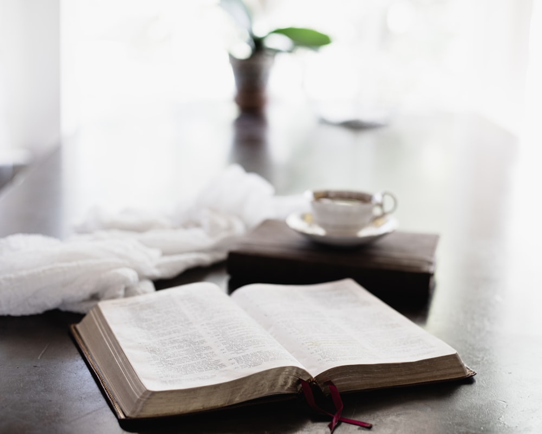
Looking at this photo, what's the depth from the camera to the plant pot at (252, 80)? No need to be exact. about 250 centimeters
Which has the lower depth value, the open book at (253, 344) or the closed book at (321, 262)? the open book
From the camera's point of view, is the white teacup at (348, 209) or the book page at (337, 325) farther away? the white teacup
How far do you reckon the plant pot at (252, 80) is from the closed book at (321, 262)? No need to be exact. about 140 centimeters
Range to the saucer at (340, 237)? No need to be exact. about 116 centimeters
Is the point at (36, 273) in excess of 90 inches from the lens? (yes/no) no
